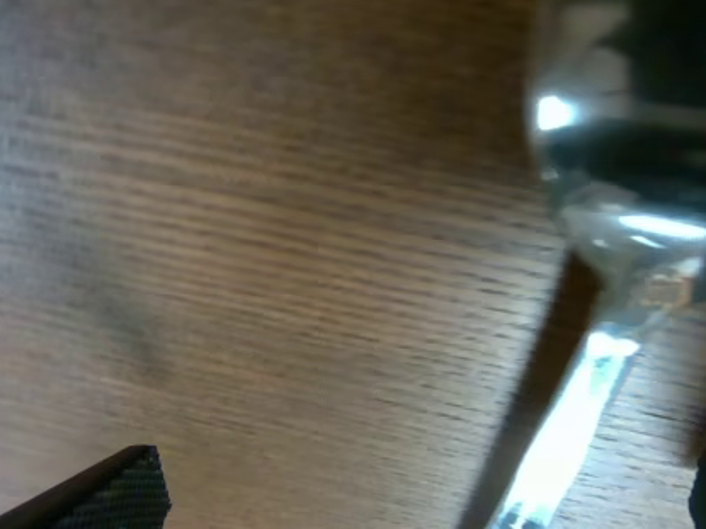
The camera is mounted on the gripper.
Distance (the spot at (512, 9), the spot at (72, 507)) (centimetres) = 8
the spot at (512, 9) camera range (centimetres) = 6
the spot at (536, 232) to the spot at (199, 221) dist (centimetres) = 5
